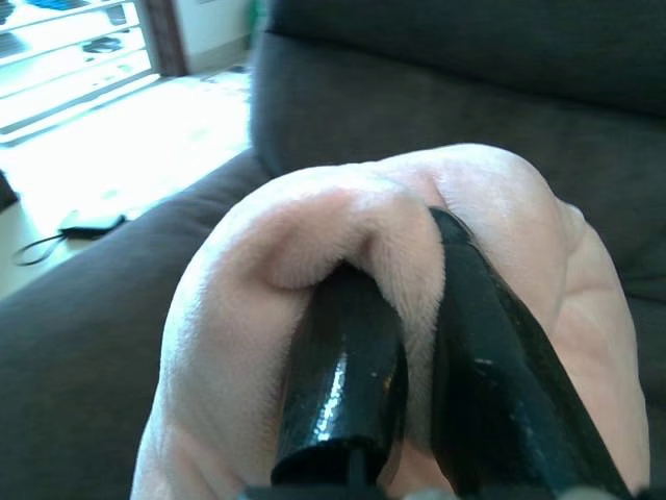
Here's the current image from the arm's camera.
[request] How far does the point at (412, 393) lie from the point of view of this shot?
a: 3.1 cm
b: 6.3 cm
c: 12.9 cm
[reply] b
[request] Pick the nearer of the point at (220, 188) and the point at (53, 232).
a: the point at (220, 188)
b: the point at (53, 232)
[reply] a
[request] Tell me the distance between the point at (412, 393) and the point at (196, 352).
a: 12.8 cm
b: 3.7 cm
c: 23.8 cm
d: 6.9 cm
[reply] b
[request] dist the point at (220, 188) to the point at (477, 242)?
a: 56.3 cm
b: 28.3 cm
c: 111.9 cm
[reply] a
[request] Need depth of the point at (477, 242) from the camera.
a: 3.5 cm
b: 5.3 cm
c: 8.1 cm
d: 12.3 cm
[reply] c
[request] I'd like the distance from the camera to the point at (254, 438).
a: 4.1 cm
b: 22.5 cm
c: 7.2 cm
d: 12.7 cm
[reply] c
